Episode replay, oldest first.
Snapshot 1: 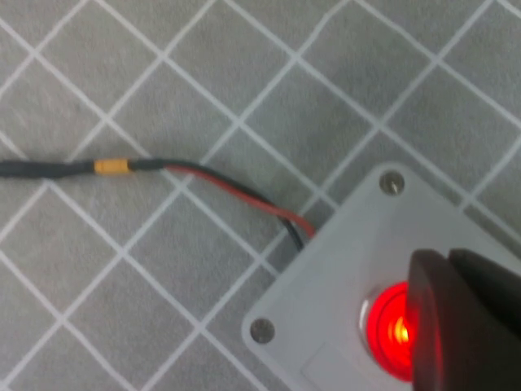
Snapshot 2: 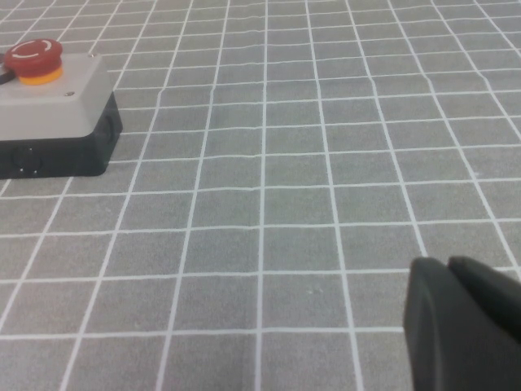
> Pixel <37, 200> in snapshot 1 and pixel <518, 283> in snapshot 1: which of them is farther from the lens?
pixel <37, 200> in snapshot 1
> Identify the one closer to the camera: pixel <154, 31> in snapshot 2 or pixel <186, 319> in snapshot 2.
pixel <186, 319> in snapshot 2
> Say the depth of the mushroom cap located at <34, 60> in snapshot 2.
about 12.8 inches
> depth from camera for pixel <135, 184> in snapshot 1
about 9.1 inches
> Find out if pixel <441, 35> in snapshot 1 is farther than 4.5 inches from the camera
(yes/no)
yes
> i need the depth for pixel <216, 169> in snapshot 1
about 8.9 inches
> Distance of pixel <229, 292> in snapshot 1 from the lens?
about 8.6 inches
